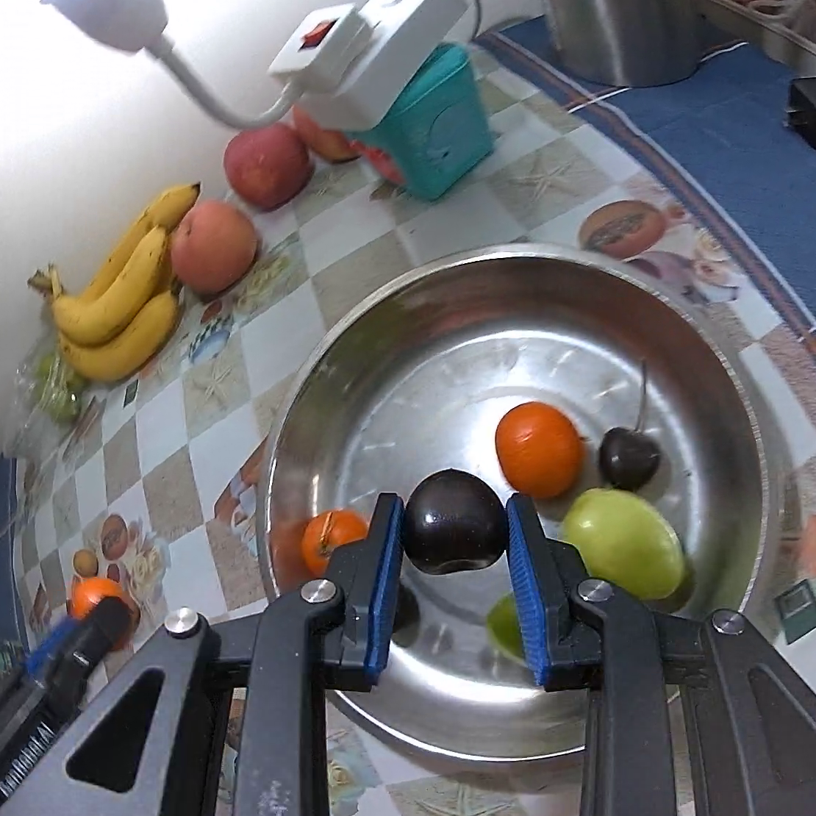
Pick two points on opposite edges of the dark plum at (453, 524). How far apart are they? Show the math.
Actual span ≈ 2.7 cm
Opposite edges: (446, 470), (460, 571)
Span in pixels = √((460 − 446)² + (571 − 470)²) = 102 px
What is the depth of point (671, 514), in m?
0.172
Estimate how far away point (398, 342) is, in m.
0.233
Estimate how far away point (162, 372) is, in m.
0.322
